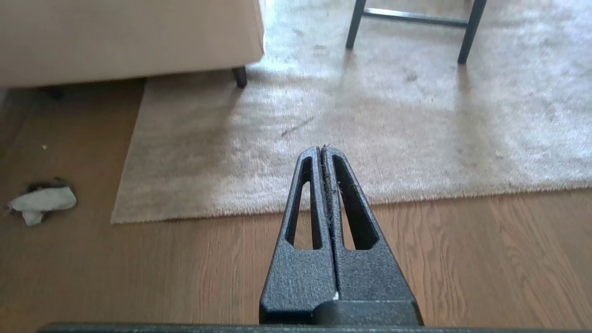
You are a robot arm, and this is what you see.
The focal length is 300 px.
Q1. is the camera less than 130 cm away from the surface at <95, 188>
A1. Yep.

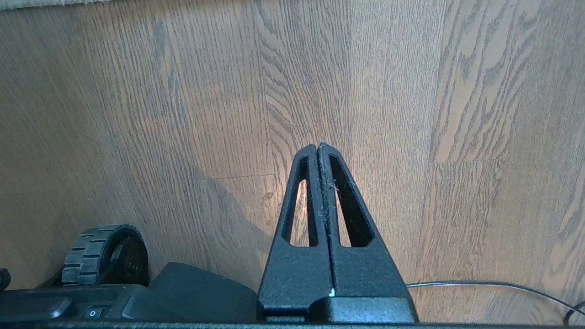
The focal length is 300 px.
Q2. is the camera less than 82 cm away from the surface at <210, 165>
A2. Yep.

